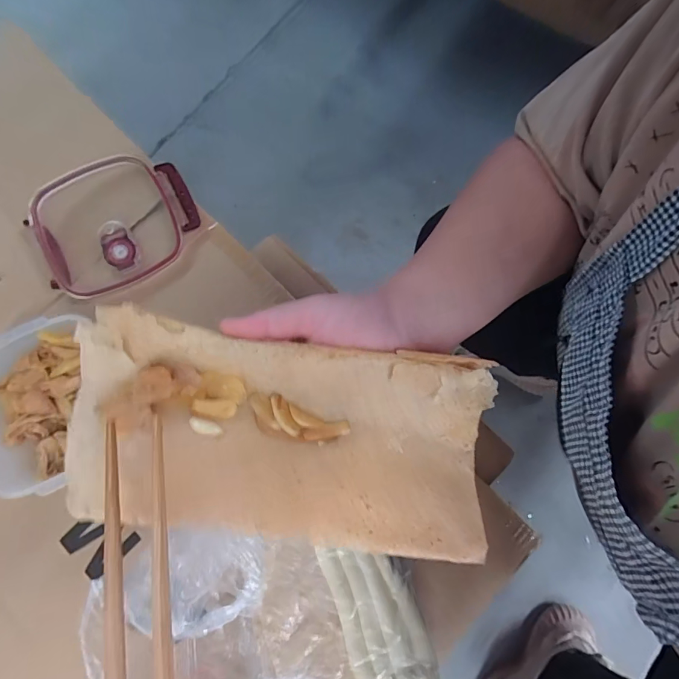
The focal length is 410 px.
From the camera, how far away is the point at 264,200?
2.901 feet

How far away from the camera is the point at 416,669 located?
1.239 ft

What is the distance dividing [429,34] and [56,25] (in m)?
0.950

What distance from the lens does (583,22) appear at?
0.640m

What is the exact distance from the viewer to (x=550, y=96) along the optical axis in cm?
31.2

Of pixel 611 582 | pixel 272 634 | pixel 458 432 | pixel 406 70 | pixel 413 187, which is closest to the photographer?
pixel 458 432

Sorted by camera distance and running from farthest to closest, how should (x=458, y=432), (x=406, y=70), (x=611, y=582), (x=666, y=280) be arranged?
1. (x=406, y=70)
2. (x=611, y=582)
3. (x=458, y=432)
4. (x=666, y=280)

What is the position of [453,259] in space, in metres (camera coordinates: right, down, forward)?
(0.084, -0.059, 0.304)

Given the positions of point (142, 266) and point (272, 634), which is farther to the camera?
point (142, 266)

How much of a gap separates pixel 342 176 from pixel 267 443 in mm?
776

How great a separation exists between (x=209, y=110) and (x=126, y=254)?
597 mm

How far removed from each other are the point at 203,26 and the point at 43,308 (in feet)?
3.316

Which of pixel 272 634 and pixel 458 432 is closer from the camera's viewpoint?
pixel 458 432

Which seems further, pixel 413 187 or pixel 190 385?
pixel 413 187

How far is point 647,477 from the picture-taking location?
0.806 ft

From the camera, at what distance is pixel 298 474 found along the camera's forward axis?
0.249 m

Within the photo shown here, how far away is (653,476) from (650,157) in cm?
18.1

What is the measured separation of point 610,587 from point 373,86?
3.797 ft

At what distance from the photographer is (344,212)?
2.859 ft

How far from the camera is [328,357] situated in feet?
0.828

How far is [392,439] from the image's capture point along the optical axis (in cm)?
27.4

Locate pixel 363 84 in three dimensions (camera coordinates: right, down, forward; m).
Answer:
(0.058, -0.619, 1.000)

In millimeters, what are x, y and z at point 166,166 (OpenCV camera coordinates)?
(-212, -212, 507)
